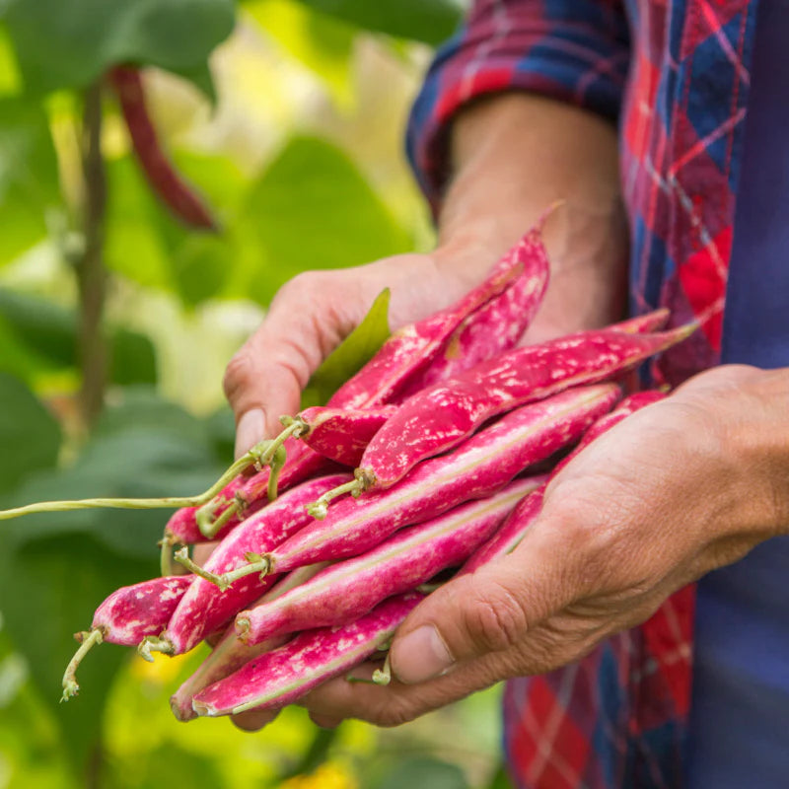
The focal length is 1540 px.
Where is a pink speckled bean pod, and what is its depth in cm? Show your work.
Pixel: (448, 478)
Opposite edges: (270, 570), (616, 393)
Apparent size = sqrt((616 - 270)**2 + (570 - 393)**2) = 389 px
Real size ~ 12.5 cm
Distance = focal length * real size / apparent size = 1540 * 12.5 / 389 = 49.5 cm
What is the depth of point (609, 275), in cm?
66.9
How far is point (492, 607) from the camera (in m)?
0.473
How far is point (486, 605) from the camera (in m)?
0.473
